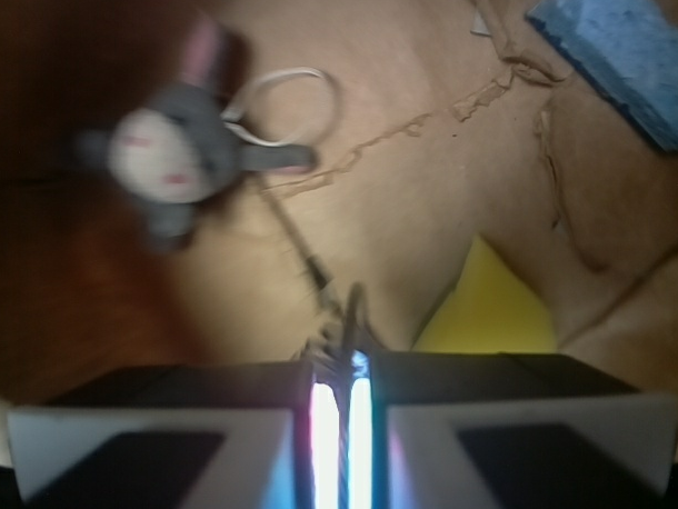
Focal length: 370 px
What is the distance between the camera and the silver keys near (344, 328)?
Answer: roughly 16.2 cm
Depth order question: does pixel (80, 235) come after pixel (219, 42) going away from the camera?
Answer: yep
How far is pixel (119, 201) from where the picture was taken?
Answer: roughly 16.4 cm
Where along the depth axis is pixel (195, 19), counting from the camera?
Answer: roughly 13.4 cm
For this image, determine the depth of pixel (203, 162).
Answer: roughly 12.3 cm
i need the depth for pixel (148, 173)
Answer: roughly 11.4 cm
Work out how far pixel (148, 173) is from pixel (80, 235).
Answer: roughly 8.3 cm
